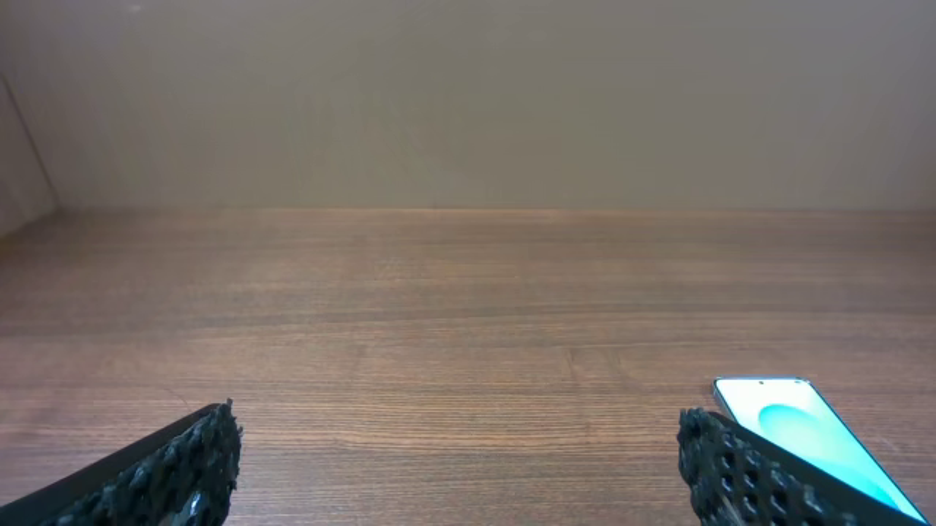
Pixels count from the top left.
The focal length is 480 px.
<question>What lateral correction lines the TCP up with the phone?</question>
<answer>right 0.21 m</answer>
